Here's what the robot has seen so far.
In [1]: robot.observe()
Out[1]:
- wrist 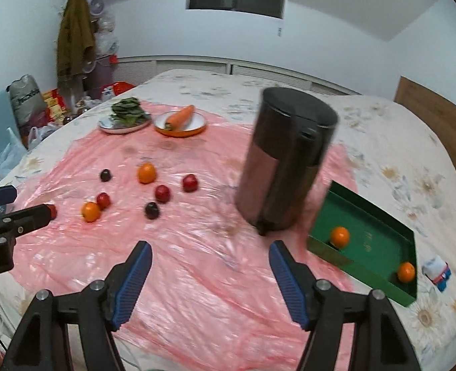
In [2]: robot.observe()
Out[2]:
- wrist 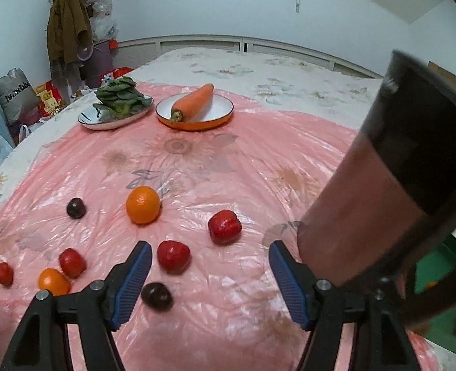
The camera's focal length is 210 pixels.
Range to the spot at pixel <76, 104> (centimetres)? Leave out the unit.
50.4

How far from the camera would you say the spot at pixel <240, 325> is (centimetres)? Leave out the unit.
15.1

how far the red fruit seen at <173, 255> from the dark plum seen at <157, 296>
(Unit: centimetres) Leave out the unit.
4.2

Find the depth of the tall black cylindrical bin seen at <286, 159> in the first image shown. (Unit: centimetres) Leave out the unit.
23.1

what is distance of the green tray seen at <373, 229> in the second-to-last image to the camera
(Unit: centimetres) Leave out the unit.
40.3

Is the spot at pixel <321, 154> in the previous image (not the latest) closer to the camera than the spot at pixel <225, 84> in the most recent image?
Yes

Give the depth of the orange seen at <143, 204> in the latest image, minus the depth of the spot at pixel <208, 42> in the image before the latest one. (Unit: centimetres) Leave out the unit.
-142.9

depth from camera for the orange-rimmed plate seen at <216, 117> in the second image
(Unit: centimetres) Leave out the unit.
40.3

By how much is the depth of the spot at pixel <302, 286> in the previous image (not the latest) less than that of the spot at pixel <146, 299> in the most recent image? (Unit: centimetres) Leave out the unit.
7.4

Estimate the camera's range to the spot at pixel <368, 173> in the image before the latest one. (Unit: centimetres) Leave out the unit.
58.9

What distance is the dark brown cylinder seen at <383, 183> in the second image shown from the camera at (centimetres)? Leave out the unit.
11.5

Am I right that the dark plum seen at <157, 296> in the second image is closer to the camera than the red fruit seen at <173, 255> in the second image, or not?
Yes

